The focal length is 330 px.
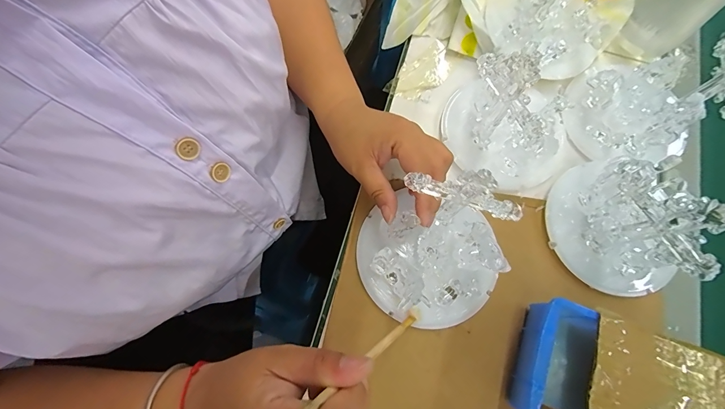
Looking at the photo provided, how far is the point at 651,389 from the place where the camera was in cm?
23.7

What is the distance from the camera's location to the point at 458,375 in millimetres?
290

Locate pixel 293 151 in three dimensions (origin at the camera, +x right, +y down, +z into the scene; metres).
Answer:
(-0.073, -0.056, 0.353)

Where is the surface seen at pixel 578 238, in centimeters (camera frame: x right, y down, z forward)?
(20.9, 3.3, 31.9)

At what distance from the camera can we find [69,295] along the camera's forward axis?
0.17m

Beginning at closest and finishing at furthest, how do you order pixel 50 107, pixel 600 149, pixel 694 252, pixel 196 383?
pixel 50 107 < pixel 196 383 < pixel 694 252 < pixel 600 149

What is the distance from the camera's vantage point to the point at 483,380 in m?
0.29

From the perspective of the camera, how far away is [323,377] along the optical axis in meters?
0.17

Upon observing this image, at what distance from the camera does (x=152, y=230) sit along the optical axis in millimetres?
187

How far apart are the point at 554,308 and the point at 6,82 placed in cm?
34.5

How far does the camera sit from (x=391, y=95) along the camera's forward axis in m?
0.37

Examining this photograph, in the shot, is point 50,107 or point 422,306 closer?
point 50,107

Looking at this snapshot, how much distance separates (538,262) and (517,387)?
0.11 m

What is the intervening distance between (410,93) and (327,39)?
0.10 meters

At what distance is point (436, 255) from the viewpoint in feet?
0.97

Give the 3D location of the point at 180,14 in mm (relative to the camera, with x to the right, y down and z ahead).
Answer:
(-95, -99, 172)

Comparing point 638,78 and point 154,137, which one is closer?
point 154,137

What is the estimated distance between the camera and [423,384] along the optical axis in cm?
28.9

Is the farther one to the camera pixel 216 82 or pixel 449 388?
pixel 449 388

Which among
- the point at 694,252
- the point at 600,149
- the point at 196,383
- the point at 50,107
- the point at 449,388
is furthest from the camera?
the point at 600,149

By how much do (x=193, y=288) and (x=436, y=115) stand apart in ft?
0.94

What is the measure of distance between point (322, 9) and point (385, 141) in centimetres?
17.1
